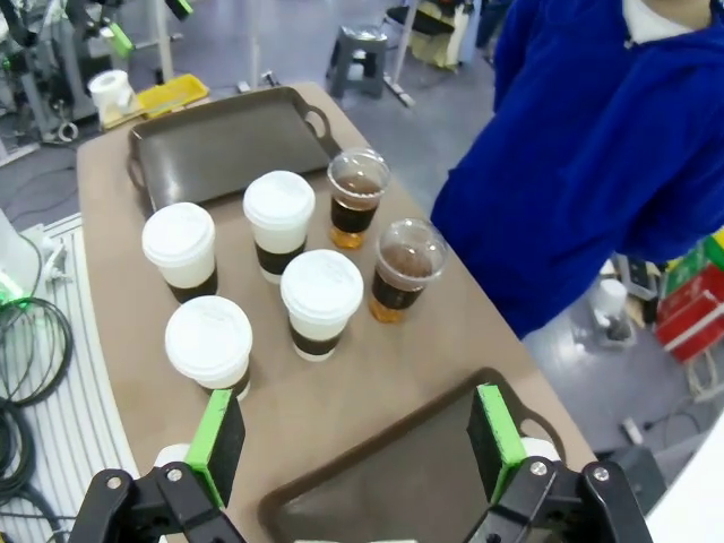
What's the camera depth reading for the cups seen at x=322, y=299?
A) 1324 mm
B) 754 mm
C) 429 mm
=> C)
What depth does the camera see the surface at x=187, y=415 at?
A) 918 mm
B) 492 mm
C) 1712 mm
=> B)
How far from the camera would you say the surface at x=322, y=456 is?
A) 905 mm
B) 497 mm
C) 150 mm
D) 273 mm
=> B)
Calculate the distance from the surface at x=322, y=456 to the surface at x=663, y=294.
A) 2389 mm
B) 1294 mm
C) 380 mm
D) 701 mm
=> A)
